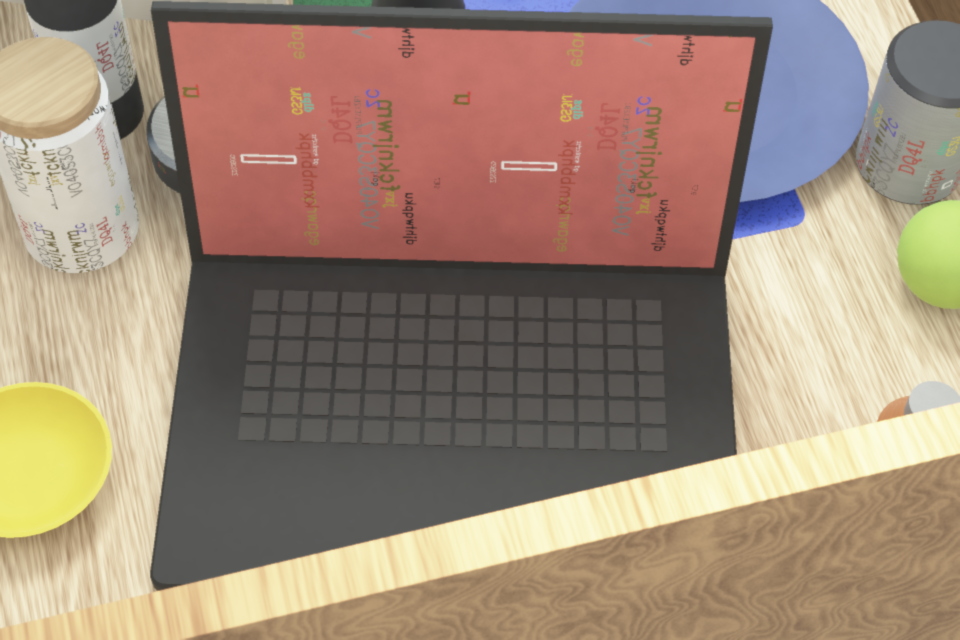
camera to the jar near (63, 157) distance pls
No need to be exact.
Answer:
Around 42 inches.
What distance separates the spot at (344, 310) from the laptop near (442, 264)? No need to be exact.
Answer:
That's roughly 3 inches.
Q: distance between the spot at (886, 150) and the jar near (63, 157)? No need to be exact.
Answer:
21 inches or so.
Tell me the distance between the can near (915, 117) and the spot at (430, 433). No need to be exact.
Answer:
Around 15 inches.
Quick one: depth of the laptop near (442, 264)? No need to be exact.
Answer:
Close to 45 inches.
